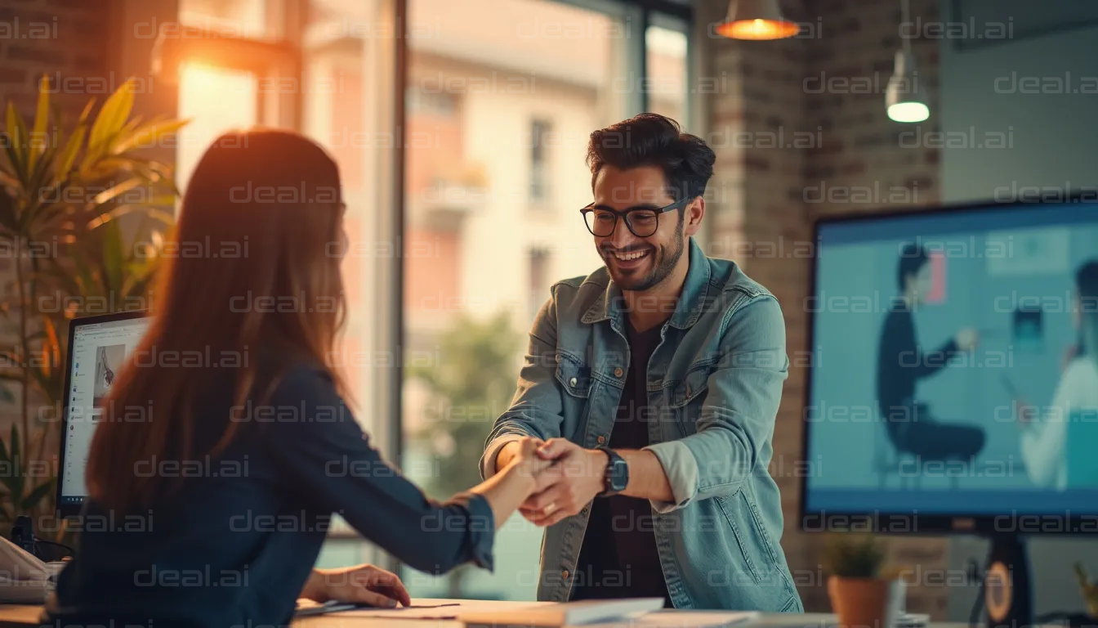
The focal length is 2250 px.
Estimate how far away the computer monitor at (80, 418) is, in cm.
311.1
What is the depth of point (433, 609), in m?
2.744
